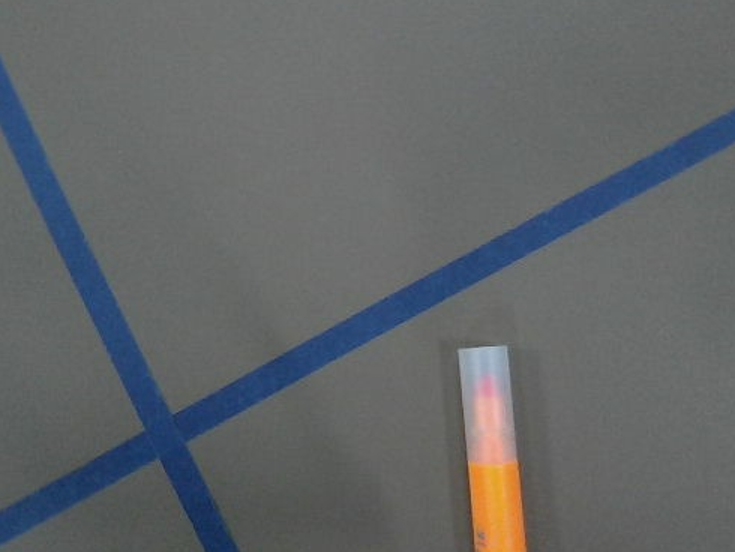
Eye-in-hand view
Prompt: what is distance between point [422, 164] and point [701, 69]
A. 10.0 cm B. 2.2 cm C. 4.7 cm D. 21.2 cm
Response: A

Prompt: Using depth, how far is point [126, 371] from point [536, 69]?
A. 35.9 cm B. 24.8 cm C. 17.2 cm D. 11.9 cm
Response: C

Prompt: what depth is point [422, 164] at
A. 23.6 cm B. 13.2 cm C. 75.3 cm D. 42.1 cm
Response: A

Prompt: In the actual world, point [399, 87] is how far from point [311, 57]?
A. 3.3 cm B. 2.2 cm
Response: A

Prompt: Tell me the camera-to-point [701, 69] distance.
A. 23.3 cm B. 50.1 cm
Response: A

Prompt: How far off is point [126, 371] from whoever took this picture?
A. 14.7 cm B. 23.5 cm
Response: B

